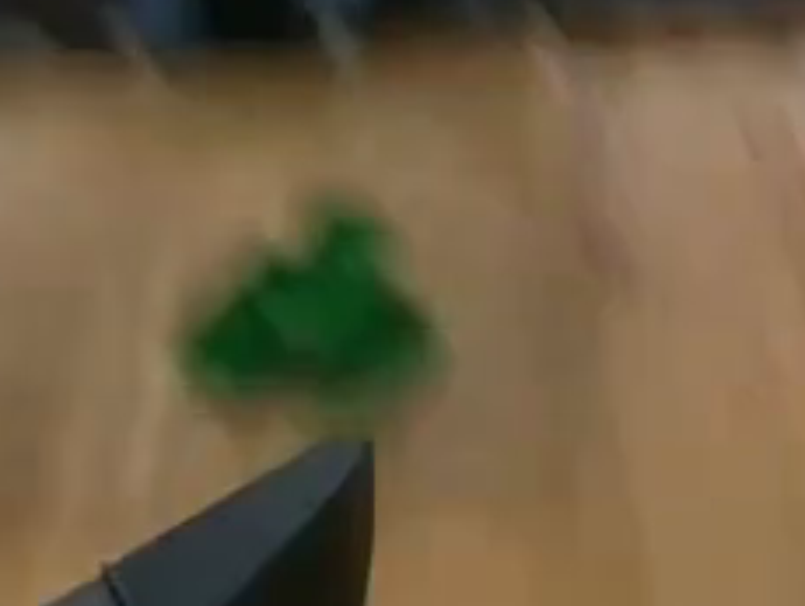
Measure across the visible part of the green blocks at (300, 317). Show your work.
Actual size ~ 9.4 cm
Endpoints: (247, 260), (387, 411)
Size in pixels = sqrt((387 - 247)**2 + (411 - 260)**2) = 206 px
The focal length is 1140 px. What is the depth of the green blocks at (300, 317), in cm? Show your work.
Distance = focal length * actual size / size in pixels = 1140 * 9.4 / 206 = 52.0 cm
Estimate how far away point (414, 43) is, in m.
0.68
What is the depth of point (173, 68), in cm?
65.6
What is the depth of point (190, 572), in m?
0.08
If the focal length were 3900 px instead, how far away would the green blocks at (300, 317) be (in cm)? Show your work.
Distance = focal length * actual size / size in pixels = 3900 * 9.4 / 206 = 178.0 cm
